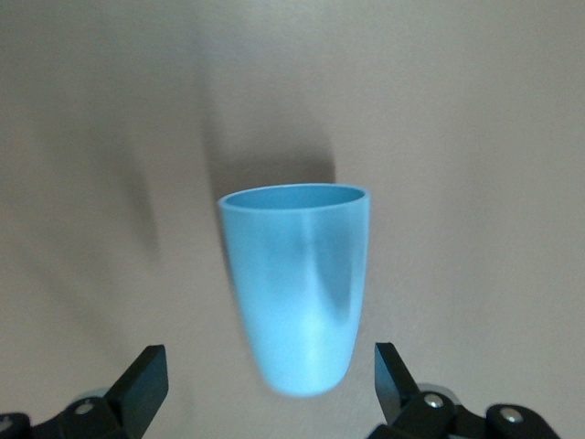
- Are my finger tips less than 0.03m off from the light-blue cup @ x=295, y=238? Answer in JSON.
- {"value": false}
